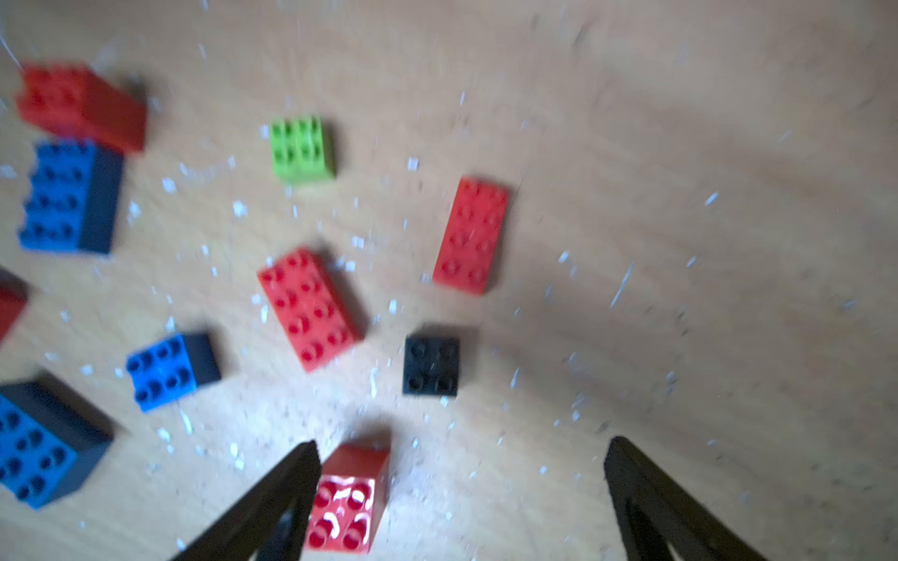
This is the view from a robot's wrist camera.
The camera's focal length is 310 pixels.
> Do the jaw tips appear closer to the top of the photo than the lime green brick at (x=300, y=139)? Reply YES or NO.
NO
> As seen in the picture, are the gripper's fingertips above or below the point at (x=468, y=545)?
above
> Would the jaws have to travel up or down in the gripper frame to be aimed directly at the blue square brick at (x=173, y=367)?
down
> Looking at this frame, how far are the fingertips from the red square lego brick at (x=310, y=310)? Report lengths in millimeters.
123mm
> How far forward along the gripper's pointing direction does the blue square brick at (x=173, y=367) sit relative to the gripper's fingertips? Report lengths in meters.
0.07m
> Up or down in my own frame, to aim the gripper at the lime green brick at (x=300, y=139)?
up
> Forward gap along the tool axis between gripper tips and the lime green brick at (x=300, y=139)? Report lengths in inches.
6in
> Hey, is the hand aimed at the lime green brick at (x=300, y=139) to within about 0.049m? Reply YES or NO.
NO
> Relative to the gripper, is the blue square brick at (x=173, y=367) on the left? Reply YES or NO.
YES
